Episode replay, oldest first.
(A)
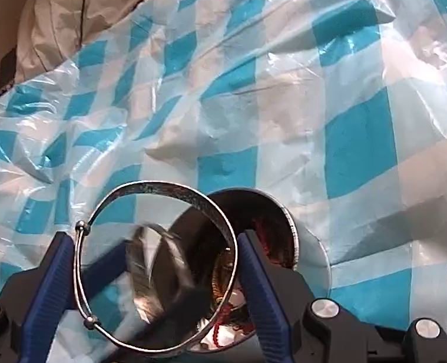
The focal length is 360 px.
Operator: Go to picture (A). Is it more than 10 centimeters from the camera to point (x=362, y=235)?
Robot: yes
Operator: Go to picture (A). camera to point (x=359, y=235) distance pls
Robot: 19.1 centimeters
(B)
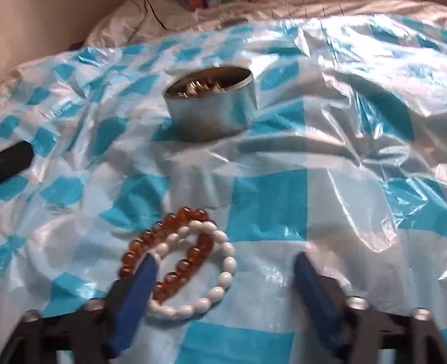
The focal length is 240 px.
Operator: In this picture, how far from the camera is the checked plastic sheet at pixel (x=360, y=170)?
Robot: 16.1 centimeters
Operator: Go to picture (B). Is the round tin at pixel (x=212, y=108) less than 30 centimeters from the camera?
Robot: yes
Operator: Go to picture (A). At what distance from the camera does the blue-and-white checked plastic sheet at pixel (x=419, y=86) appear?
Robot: 18.6 centimeters
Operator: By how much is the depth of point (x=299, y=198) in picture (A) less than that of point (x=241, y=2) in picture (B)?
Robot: 48.5 centimeters
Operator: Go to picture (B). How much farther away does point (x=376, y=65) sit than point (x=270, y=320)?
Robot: 15.4 centimeters
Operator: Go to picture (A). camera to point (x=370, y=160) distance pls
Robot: 19.8 centimeters
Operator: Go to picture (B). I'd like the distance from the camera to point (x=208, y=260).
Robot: 14.2 centimeters
